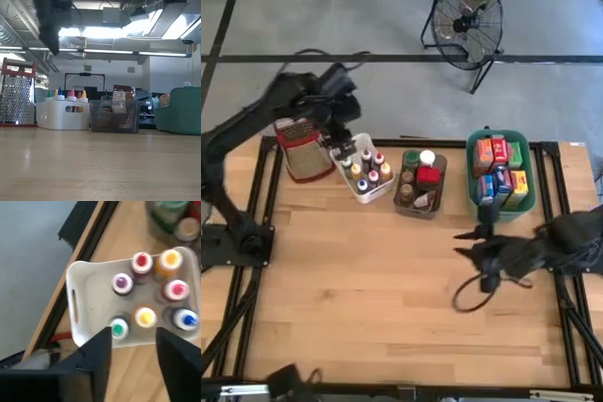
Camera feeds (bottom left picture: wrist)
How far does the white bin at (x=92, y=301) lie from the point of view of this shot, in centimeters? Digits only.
34.8
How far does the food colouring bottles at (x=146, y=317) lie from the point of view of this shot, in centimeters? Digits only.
23.8
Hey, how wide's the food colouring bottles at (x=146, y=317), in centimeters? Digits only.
3.2
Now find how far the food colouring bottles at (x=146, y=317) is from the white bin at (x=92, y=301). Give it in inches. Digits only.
5.5
